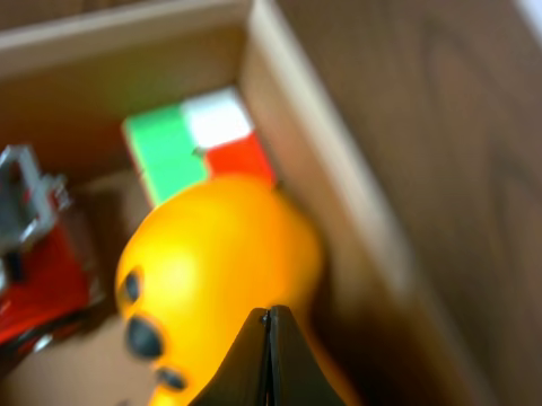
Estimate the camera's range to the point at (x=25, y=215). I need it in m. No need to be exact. approx. 0.11 m
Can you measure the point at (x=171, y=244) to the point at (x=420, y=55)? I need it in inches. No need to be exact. approx. 9 in
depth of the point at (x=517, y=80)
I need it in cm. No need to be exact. approx. 28 cm
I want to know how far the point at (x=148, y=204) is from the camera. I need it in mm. approx. 188 mm
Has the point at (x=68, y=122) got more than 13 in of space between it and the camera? no
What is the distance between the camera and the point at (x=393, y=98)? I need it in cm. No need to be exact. approx. 25 cm
